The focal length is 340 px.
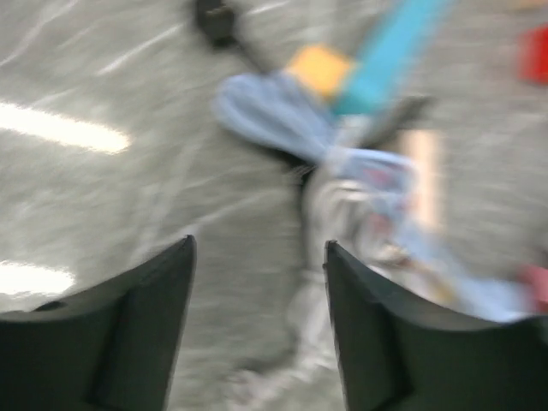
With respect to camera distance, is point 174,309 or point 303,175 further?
point 303,175

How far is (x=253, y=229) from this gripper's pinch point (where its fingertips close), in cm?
13.8

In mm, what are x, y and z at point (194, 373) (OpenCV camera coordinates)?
(-65, 137, 276)

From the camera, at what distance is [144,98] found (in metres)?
0.244

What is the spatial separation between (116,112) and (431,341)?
247 mm

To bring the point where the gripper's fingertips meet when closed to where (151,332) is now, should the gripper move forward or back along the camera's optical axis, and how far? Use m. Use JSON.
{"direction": "back", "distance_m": 0.051}

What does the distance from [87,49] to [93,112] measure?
0.043 meters

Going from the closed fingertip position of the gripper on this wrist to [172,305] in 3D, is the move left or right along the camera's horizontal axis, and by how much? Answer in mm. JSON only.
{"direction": "left", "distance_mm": 30}

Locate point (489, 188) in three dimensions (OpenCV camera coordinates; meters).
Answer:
(0.265, -0.023, 0.405)

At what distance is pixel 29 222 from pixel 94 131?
7.5 centimetres

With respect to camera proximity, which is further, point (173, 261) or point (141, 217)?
point (141, 217)

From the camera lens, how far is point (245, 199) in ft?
0.924

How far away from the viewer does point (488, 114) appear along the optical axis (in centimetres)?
39.5

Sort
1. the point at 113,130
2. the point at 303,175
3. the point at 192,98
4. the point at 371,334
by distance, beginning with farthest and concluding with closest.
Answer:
the point at 303,175 → the point at 192,98 → the point at 113,130 → the point at 371,334

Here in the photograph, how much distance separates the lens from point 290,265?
30.4 cm

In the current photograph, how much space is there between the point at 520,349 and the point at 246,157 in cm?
25.3

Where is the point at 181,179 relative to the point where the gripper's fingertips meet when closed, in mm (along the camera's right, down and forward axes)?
(-64, -40, 110)

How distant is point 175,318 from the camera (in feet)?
0.407

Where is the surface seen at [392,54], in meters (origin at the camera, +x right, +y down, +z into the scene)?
(0.090, -0.115, 0.250)

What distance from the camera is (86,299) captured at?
80 mm

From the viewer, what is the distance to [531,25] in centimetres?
41.3

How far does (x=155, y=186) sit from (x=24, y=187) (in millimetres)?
83

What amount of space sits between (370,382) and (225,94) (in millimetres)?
224

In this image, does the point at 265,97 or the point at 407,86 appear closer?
the point at 265,97

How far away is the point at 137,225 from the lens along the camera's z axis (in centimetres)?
25.0

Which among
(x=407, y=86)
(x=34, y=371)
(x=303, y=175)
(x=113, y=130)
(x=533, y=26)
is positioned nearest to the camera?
(x=34, y=371)

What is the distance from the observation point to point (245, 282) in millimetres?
287
